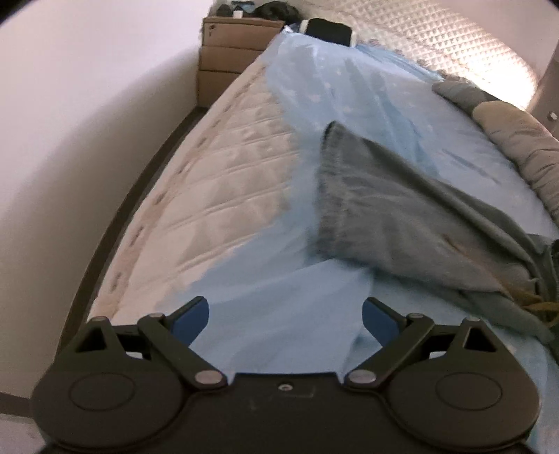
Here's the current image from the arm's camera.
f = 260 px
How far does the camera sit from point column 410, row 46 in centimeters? 101.7 cm from the camera.
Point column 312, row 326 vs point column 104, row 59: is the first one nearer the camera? Yes
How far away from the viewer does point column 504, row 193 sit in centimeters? The camera is 41.3 cm from point column 504, row 193.
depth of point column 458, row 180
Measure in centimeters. 37.7 cm or so.
